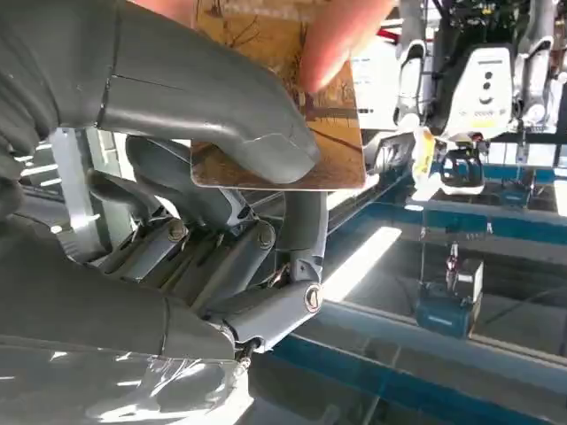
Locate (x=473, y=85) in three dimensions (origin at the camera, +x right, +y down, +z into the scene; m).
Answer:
(0.804, -0.539, 1.604)

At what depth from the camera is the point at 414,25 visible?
1.61 metres

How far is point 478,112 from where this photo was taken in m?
1.63

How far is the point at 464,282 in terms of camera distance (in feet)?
6.33

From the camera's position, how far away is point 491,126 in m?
1.65

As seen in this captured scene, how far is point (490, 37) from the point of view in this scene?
1.62 metres

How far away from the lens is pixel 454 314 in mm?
1947

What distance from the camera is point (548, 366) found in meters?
1.90

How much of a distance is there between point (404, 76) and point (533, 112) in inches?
24.95

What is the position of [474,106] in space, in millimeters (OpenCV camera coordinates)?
(821, -456, 1630)

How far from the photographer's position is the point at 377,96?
7324 mm

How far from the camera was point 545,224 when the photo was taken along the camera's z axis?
146.29 inches

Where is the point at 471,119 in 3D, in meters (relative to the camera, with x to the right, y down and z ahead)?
(0.818, -0.403, 1.648)
